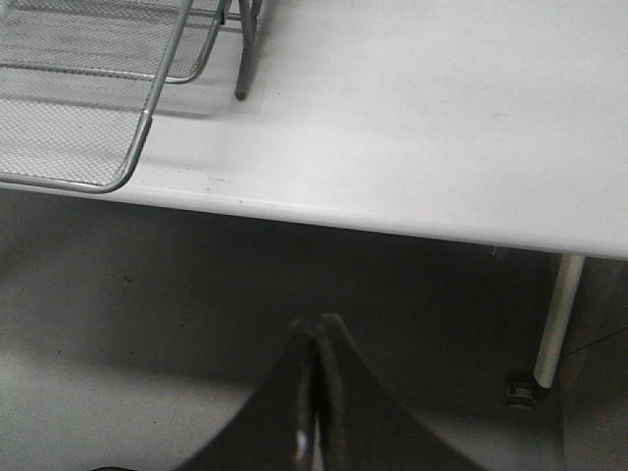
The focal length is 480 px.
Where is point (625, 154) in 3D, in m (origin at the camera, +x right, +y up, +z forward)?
(0.281, 0.062, 0.435)

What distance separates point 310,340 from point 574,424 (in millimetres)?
1001

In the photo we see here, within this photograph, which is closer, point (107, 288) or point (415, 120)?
point (415, 120)

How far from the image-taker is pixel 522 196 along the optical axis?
0.417 m

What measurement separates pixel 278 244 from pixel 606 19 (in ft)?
2.788

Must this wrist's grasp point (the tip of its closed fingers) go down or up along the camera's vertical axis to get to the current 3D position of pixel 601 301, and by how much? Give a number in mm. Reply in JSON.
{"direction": "down", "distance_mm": 89}

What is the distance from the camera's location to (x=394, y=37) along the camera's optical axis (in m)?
0.501

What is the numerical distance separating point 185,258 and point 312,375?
3.842 ft

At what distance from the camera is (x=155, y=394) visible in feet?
3.522

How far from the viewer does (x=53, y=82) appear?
480mm

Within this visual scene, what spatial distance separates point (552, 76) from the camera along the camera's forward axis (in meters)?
0.477

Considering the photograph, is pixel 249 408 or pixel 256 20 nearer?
pixel 249 408

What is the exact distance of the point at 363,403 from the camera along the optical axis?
2.96 inches

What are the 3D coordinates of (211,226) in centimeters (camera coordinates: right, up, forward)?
(-25.5, -0.5, 123.8)

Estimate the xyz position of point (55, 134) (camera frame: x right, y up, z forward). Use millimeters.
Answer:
(-236, 83, 450)

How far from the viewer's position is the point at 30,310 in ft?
3.839

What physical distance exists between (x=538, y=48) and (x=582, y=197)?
0.566ft

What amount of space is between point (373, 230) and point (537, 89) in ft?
0.716

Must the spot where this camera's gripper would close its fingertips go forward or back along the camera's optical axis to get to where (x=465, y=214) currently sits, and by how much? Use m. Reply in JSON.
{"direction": "forward", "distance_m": 0.293}

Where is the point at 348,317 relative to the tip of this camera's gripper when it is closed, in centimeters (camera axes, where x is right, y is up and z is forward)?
(8.6, -18.7, 102.1)

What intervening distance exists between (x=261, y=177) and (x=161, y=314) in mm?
835

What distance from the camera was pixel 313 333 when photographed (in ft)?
0.338

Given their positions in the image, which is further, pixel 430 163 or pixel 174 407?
pixel 174 407

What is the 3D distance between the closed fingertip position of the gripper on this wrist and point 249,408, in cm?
4.3

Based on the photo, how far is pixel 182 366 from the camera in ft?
3.614

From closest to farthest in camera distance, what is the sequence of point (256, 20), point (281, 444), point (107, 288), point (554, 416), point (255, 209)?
point (281, 444), point (255, 209), point (256, 20), point (554, 416), point (107, 288)

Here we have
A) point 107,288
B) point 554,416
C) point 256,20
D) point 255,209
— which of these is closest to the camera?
point 255,209
